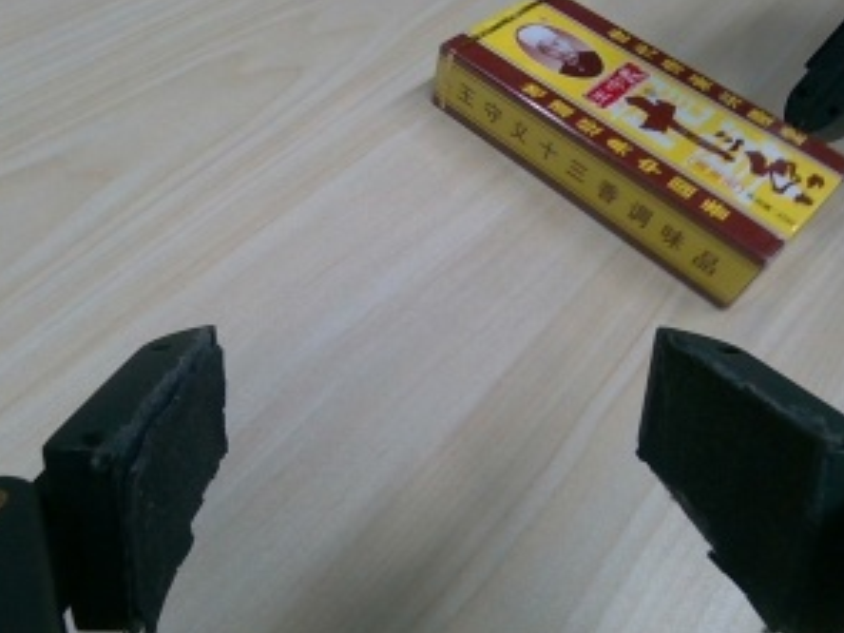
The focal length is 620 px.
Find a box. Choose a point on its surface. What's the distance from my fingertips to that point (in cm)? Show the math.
Where the fingertips would meet: at (432, 369), depth ≈ 11.4 cm
Box: at (705, 178), depth ≈ 17.9 cm
Ahead = object depth − fingertip depth = 17.9 − 11.4 = 6.5 cm
Right of the fingertips ≈ 8.5 cm
Down from the fingertips ≈ -5.1 cm
Straight-line distance = √(ahead² + right² + down²) = √(6.5² + 8.5² + (-5.1)²) = 11.9 cm
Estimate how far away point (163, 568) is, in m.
0.075
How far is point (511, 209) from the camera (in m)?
0.198
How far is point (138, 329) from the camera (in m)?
0.167
